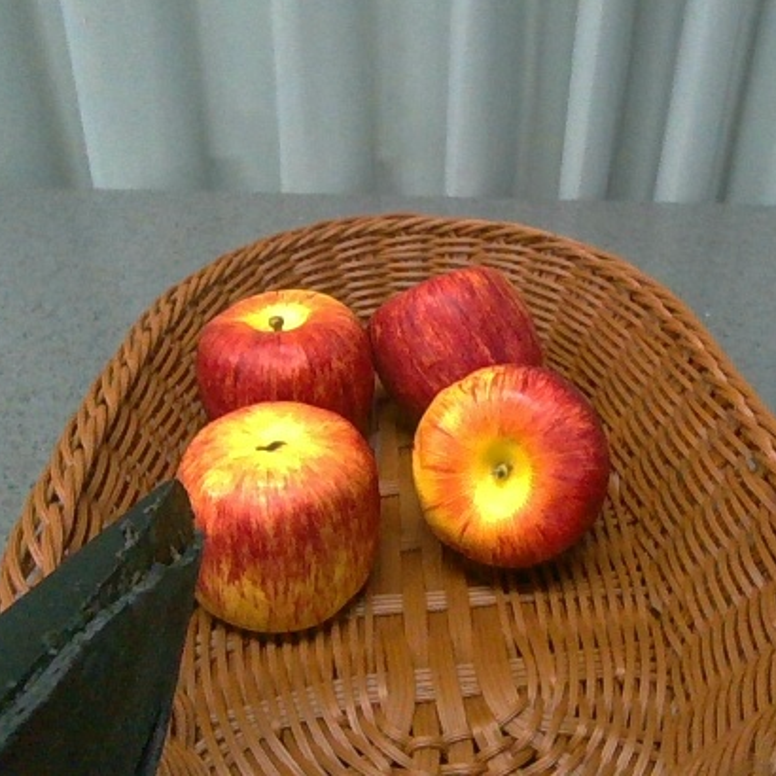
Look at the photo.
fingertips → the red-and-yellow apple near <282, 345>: 19.7 centimeters
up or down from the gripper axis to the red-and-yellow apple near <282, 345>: down
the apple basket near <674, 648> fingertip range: 17.7 centimeters
